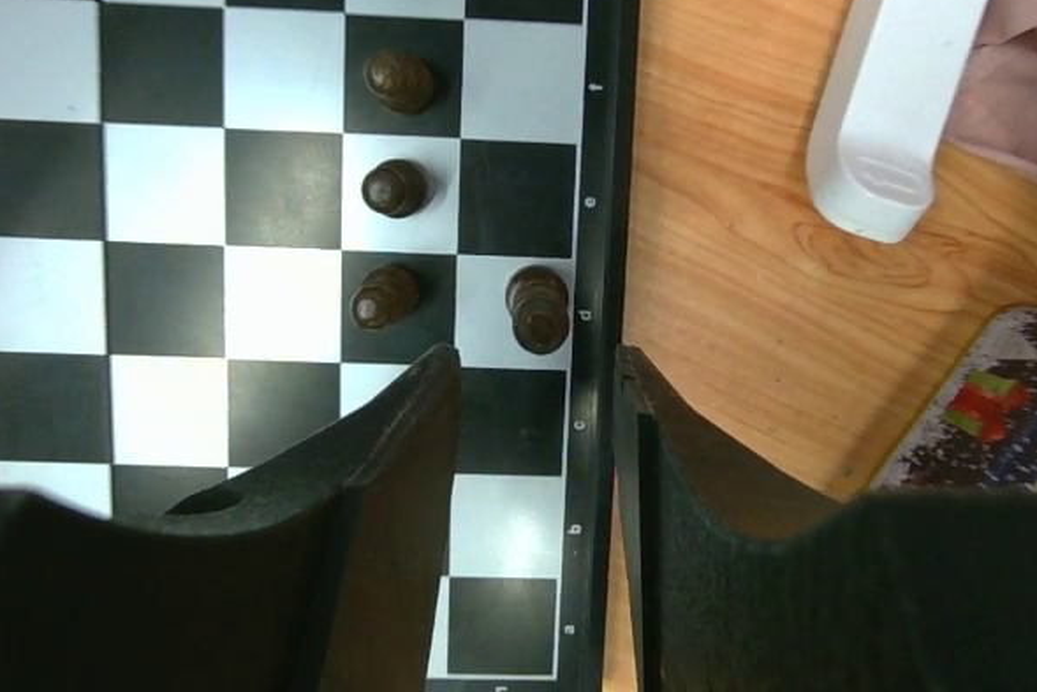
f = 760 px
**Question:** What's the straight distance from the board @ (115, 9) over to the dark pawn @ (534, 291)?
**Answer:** around 5.2 inches

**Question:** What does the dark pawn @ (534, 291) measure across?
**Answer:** around 0.6 inches

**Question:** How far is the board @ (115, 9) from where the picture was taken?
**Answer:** around 7.7 inches

